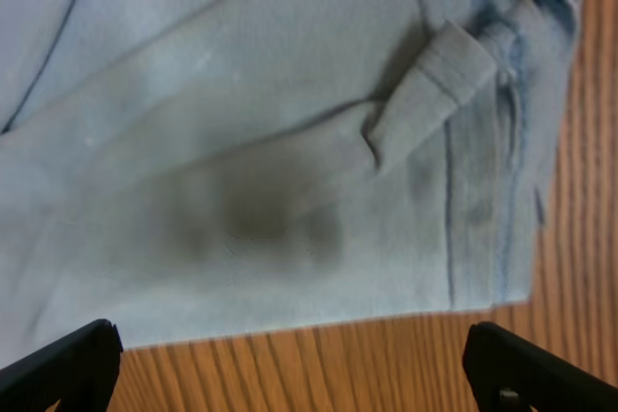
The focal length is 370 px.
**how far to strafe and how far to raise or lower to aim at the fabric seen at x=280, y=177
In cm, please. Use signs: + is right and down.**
[-0.5, -2.1]

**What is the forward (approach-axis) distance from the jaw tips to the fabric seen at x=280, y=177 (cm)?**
6.2

